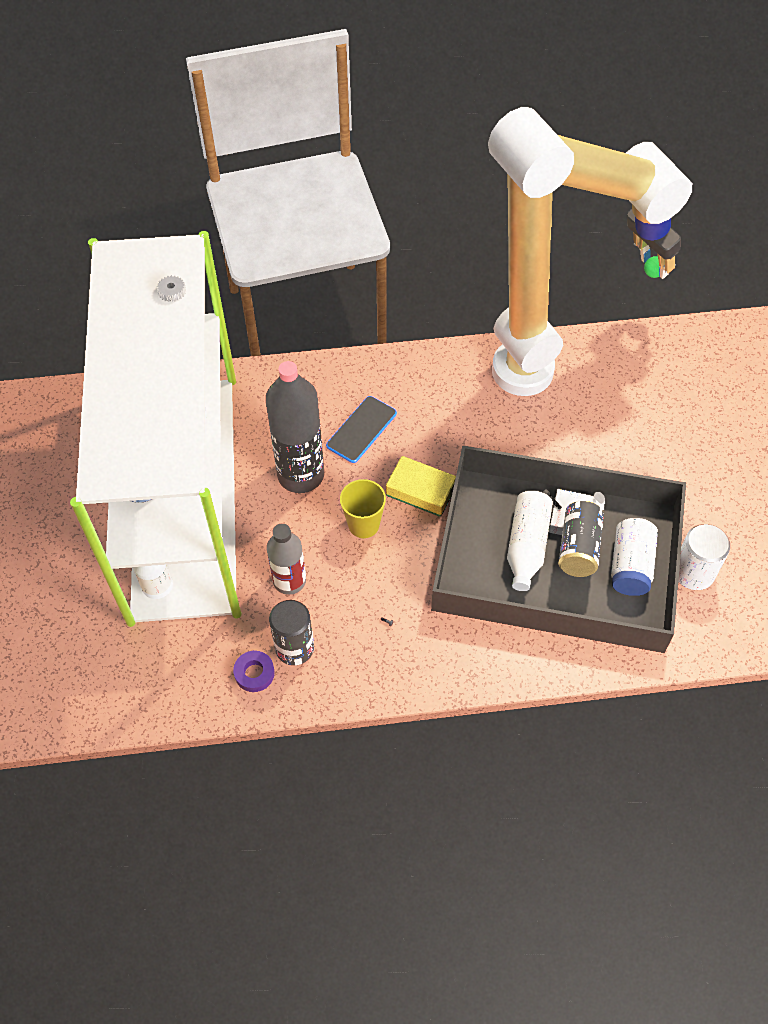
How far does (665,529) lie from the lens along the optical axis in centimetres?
202.6

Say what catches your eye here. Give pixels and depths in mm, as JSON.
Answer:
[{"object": "can", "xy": [581, 538], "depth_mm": 1900}]

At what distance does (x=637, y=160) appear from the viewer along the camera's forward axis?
5.977 ft

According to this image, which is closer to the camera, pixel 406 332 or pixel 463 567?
pixel 463 567

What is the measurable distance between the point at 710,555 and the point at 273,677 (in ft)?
2.474

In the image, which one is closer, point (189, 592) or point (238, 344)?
point (189, 592)

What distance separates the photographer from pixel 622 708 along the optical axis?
9.365 ft

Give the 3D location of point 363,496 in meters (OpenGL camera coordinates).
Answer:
(-0.036, 0.028, -2.013)

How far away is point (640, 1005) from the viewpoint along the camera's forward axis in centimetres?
249.7

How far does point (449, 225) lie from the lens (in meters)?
3.723

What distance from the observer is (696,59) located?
4.150 meters

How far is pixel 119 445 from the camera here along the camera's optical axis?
1649mm

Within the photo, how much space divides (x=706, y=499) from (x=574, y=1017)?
1223 millimetres

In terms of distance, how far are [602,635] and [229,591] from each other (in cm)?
62.6

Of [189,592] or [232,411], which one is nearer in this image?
[189,592]

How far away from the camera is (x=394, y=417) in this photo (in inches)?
84.92

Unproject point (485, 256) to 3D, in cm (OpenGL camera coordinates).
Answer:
(32.8, 82.5, -365.2)

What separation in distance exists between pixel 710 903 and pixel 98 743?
5.046 feet
